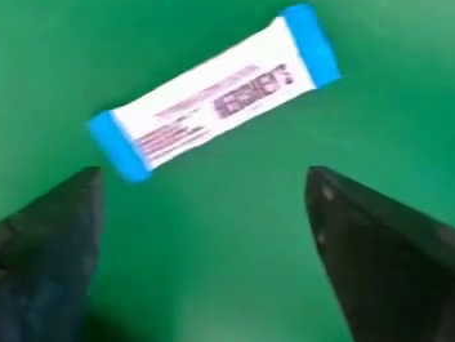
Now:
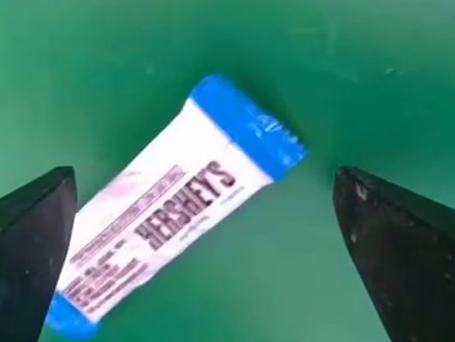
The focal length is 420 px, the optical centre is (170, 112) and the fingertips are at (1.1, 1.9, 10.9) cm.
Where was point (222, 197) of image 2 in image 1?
[280, 91]
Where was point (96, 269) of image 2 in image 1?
[170, 126]
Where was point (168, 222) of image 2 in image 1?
[236, 101]
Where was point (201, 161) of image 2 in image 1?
[274, 63]
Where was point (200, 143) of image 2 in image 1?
[277, 50]
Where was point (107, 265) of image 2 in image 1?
[180, 125]
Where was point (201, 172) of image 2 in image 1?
[273, 70]
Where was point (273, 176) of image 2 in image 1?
[317, 85]
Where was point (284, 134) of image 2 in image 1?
[330, 59]
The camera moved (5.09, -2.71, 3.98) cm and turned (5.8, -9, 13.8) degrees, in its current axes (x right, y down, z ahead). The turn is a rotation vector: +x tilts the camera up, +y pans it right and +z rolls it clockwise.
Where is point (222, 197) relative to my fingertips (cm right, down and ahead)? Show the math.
Match in image 1: (280, 91)
Lens distortion: small
Without the rotation = (280, 91) rotated by (-5.8, 9, -13.8) degrees = (349, 98)
Shift in x = 349 − 222 = 127 px
Pixels from centre = 349 − 170 = 179 px
Depth = (focal length × move right − pixels from centre × move ahead) / shift = (420 × 5.09 − 179 × 3.98) / 127 = (2137.8 − 712.42) / 127 = 1425.38 / 127 = 11.2 cm
Right of the camera = (x − centre x) × depth / focal length = (222 − 170) × 11.2 / 420 = 1.4 cm
Down from the camera = (y − centre y) × depth / focal length = (197 − 112) × 11.2 / 420 = 2.3 cm
From the fingertips = (right, down, depth) − fingertips = (1.4, 2.3, 11.2) − (1.1, 1.9, 10.9) = (0.3, 0.4, 0.3) cm
If I closed now, would that point be between the fingertips? yes
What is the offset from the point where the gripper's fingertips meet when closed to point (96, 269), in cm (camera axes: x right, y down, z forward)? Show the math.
Match in image 1: (170, 126)
Lens distortion: small
Without the rotation = (170, 126) rotated by (-5.8, 9, -13.8) degrees = (245, 161)
Shift in x = 245 − 96 = 149 px
Pixels from centre = 245 − 170 = 75 px
Depth = (focal length × move right − pixels from centre × move ahead) / shift = (420 × 5.09 − 75 × 3.98) / 149 = (2137.8 − 298.5) / 149 = 1839.3 / 149 = 12.3 cm
Right of the camera = (x − centre x) × depth / focal length = (96 − 170) × 12.3 / 420 = -2.2 cm
Down from the camera = (y − centre y) × depth / focal length = (269 − 112) × 12.3 / 420 = 4.6 cm
From the fingertips = (right, down, depth) − fingertips = (-2.2, 4.6, 12.3) − (1.1, 1.9, 10.9) = (-3.3, 2.7, 1.4) cm
If I closed now, would that point be between the fingertips? no
